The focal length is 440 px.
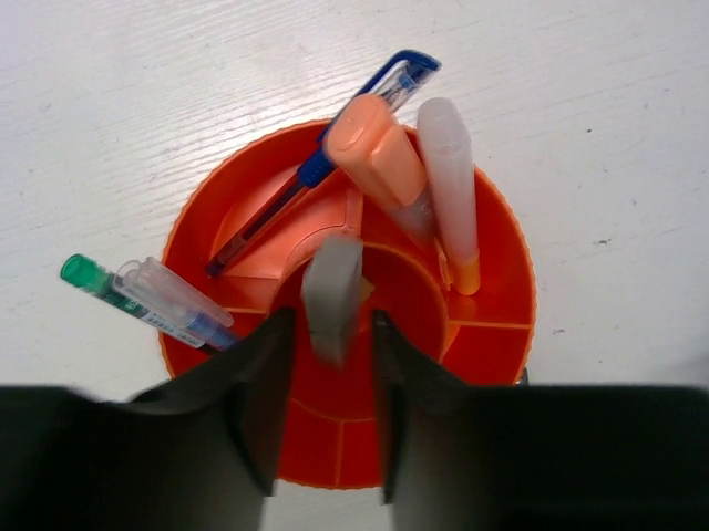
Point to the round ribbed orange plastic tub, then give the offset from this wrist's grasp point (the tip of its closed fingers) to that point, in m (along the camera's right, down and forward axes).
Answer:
[499, 333], offset (0.072, 0.011, 0.039)

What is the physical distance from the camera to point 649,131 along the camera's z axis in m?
0.262

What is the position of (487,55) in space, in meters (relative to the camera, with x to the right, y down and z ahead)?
(0.082, -0.124, 0.249)

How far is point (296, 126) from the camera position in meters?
0.159

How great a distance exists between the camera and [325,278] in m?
0.119

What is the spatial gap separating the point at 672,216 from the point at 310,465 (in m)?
0.264

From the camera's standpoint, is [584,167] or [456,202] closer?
[456,202]

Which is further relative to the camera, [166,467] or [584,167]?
[584,167]

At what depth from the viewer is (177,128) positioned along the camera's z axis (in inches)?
9.61

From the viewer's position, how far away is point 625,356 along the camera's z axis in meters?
0.283

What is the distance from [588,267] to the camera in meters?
0.272

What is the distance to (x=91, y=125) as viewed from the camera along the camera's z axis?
0.241 meters

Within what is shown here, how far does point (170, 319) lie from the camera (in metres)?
0.139

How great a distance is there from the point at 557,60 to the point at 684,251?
14.6cm

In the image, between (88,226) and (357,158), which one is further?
(88,226)

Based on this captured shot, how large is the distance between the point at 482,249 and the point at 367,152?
8.2 centimetres

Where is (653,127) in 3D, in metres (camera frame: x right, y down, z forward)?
(0.187, -0.086, 0.262)

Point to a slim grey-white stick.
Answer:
(334, 290)

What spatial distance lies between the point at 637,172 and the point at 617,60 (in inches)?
2.65
